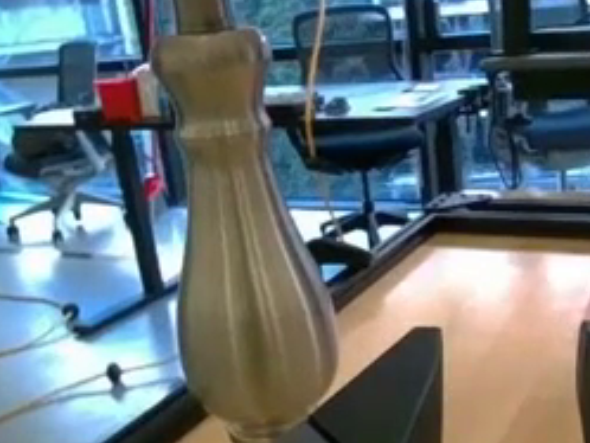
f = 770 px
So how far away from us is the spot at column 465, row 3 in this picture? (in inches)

124.4 in.

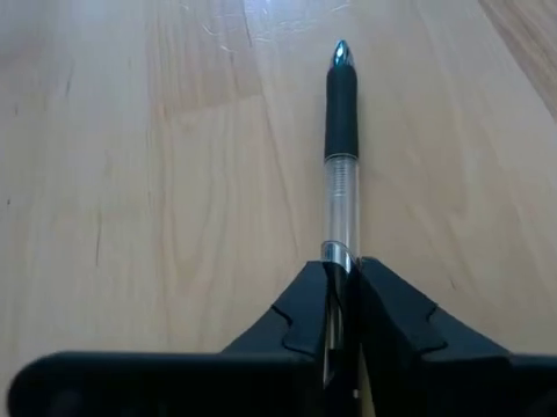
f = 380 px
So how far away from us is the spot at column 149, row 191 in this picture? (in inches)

5.2 in.

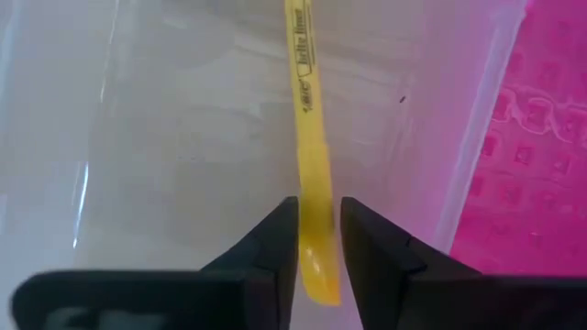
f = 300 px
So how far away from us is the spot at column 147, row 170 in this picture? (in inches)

4.7 in.

